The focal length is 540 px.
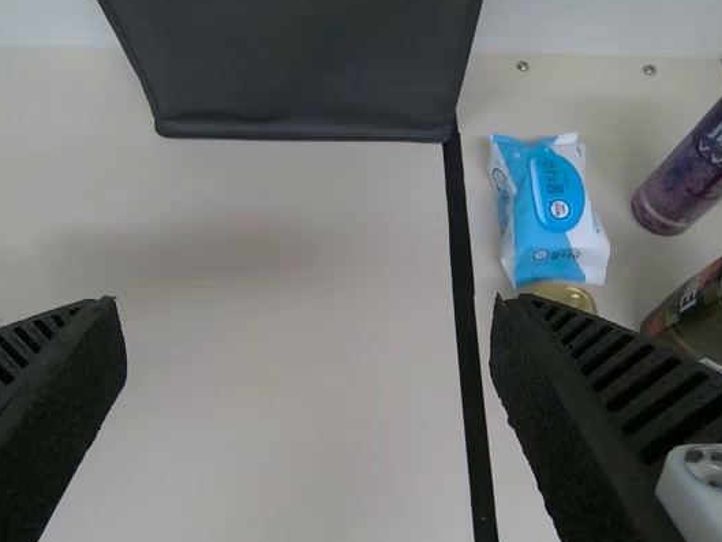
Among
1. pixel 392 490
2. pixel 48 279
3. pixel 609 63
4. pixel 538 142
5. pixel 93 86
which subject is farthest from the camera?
pixel 609 63

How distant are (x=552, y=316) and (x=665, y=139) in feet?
1.816

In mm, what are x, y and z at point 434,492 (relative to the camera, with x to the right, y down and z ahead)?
(56, 168, 405)

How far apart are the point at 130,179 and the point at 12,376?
475 millimetres

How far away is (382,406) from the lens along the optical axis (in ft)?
1.416

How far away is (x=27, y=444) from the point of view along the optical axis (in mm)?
76

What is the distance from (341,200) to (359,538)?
0.292 meters

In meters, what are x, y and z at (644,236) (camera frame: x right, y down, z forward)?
(0.267, -0.032, 0.510)

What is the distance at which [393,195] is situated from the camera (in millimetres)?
518

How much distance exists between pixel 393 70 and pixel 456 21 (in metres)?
0.069

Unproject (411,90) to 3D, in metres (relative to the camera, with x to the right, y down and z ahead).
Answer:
(0.046, -0.165, 0.495)

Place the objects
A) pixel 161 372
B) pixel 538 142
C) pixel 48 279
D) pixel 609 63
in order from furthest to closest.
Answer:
pixel 609 63 > pixel 538 142 > pixel 48 279 > pixel 161 372

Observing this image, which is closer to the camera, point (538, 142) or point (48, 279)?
point (48, 279)

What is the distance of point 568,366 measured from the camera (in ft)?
0.291

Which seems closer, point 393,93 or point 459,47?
point 459,47

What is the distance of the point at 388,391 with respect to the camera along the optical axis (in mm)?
437

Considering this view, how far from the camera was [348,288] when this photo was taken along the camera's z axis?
1.556 feet

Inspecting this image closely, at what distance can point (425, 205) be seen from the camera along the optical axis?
0.515 m

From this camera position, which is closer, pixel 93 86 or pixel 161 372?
pixel 161 372

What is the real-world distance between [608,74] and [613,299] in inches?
10.82

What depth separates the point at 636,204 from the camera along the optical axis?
1.675ft

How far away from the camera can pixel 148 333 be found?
17.66 inches

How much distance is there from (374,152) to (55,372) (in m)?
0.478
